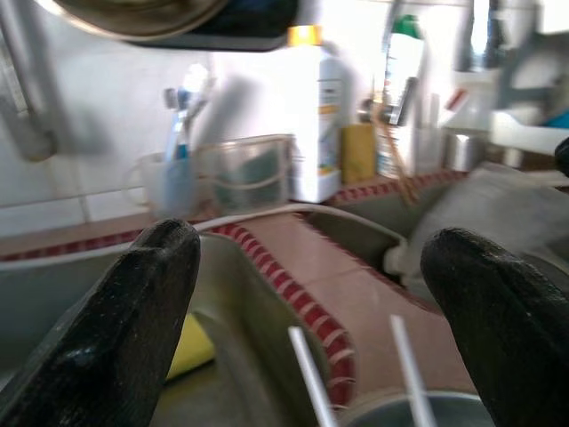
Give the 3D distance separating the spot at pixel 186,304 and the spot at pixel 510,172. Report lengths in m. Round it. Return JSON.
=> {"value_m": 0.54}
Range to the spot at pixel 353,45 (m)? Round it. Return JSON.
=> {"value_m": 0.53}
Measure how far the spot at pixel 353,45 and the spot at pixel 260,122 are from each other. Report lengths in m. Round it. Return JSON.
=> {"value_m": 0.18}
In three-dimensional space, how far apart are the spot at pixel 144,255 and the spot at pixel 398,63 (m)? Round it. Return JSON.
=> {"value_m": 0.54}
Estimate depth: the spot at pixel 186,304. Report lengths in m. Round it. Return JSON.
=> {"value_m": 0.09}
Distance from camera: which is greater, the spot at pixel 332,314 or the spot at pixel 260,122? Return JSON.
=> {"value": "spot at pixel 260,122"}
